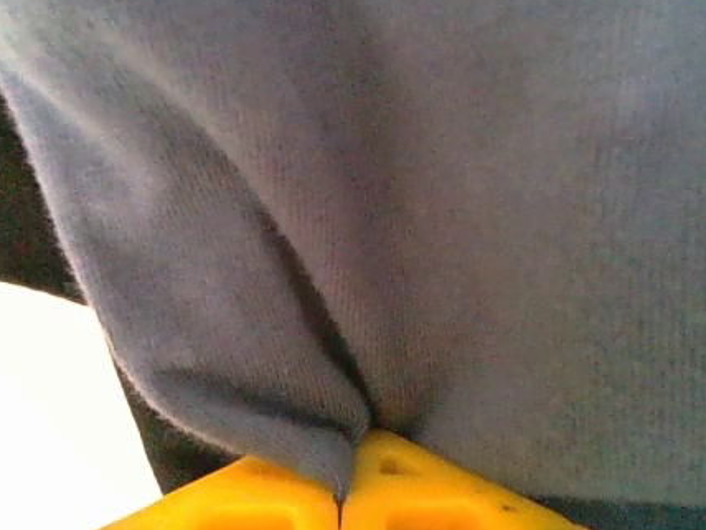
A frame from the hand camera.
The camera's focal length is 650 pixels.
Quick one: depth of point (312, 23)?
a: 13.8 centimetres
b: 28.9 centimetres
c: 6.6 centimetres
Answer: c
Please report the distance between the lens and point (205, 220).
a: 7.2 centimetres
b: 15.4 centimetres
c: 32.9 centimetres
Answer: a
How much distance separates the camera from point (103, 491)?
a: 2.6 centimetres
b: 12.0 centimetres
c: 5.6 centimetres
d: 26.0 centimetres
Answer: b
